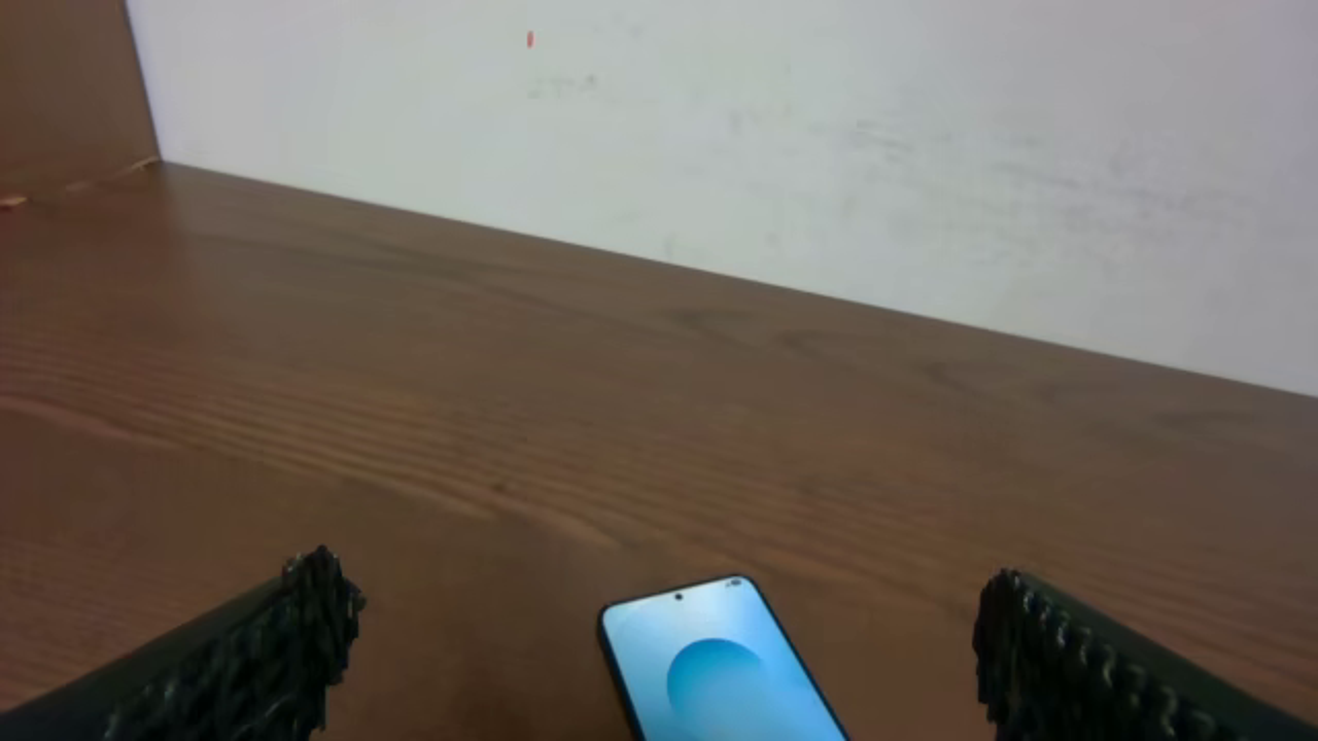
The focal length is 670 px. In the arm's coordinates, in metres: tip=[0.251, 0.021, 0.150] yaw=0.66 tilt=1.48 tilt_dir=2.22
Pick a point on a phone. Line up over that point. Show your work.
Phone: pixel (711, 678)
Going straight down, the gripper lands: below the image
Gap right in the image ≈ 0.045 m
Gap up in the image ≈ 0.094 m
Image right, in the arm's axes = (cos(yaw), sin(yaw)) = (cos(0.66), sin(0.66)) = (0.790, 0.613)
Image up, in the arm's axes = (-sin(yaw), cos(yaw)) = (-0.613, 0.790)
Move = gap right · image right + gap up · image up = 0.045 · (0.790, 0.613) + 0.094 · (-0.613, 0.790) = (-0.022, 0.102) m
Target = tip + move = (0.251, 0.021) + (-0.022, 0.102) = (0.229, 0.123) m
Length of the move = √((-0.022)² + 0.102²) = 0.104 m
Lined up before moving (within 0.02 m)? 0.104 ≥ 0.02, so no
